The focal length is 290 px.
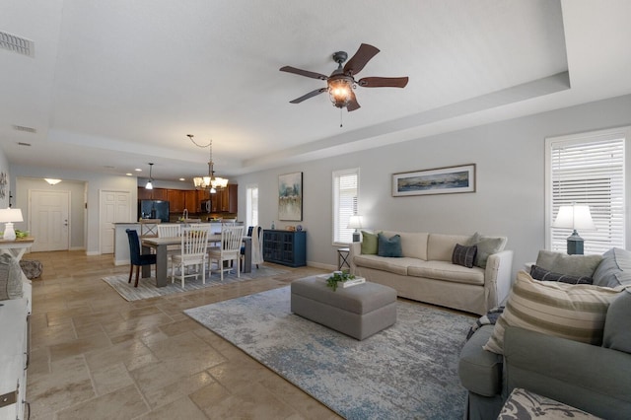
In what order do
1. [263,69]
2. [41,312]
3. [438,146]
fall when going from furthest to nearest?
[438,146], [41,312], [263,69]

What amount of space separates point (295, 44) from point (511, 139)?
318cm

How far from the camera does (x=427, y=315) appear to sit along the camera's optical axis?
344 centimetres

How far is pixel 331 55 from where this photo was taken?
2.68m

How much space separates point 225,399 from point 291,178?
5.67 metres

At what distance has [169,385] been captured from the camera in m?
2.07

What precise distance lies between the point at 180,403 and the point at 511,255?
12.9 feet

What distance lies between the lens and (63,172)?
26.8 ft

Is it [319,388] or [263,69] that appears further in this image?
[263,69]

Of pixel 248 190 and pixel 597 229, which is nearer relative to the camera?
pixel 597 229

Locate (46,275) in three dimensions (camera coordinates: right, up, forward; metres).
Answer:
(-5.11, -1.25, 5.57)

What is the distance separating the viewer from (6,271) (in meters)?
2.40

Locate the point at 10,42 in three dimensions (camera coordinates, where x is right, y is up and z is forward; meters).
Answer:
(-2.27, 1.24, 2.17)

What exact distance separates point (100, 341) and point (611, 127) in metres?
5.78

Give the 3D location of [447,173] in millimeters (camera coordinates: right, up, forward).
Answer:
(2048, 575, 4555)

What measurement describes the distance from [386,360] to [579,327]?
147 centimetres

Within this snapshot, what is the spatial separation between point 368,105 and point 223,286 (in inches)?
141

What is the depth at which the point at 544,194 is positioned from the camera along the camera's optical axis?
367cm

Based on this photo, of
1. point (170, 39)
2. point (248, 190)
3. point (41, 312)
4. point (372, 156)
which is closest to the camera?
point (170, 39)

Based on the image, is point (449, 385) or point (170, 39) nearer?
point (449, 385)

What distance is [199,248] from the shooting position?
5141 mm

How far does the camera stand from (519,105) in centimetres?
343

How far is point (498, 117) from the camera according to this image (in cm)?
389
